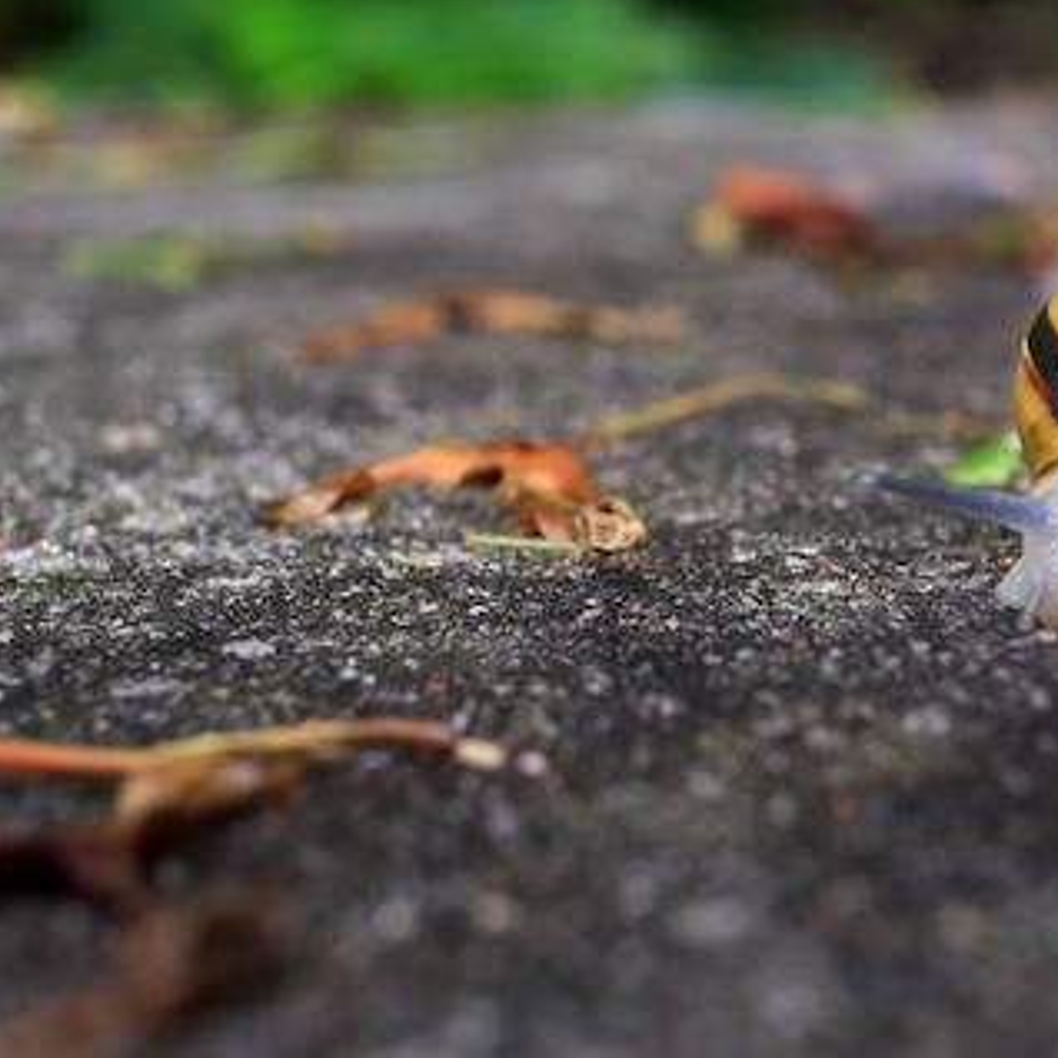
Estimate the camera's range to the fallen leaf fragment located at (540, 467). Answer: 16.4 cm
